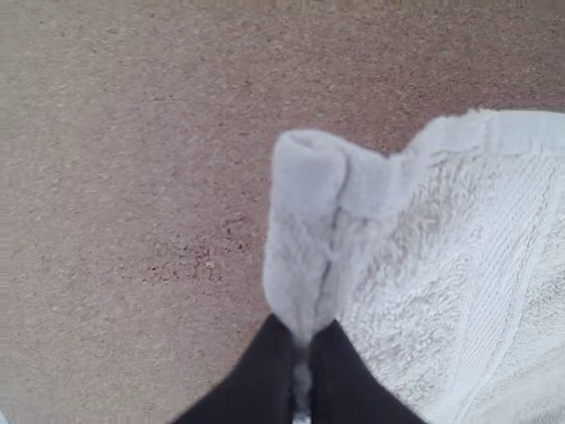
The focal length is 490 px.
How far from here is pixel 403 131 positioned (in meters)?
0.162

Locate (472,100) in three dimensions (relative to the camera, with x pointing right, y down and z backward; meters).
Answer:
(0.061, -0.044, -0.164)

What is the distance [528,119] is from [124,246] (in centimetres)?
15.5

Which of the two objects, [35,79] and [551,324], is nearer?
[35,79]

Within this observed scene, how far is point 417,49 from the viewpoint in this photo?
0.157 meters

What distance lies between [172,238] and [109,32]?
0.078m

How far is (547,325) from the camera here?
0.562 ft

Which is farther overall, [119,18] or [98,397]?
[98,397]

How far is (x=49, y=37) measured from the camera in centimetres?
14.0

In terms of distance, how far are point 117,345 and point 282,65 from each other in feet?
0.406

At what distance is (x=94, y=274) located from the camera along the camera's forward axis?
6.59 inches

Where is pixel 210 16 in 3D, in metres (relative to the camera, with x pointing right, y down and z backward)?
(-0.031, -0.068, -0.147)

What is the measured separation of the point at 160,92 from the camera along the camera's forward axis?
5.99 inches

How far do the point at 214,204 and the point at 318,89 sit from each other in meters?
0.053

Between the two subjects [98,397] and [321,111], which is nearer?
[321,111]

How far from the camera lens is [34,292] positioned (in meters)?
0.167

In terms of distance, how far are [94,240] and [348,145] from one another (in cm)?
9.7

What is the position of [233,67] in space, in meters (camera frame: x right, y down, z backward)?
(-0.023, -0.050, -0.153)

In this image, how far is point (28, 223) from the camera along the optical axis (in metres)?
0.159

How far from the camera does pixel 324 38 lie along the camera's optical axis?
15.3cm

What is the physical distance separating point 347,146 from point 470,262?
0.190ft
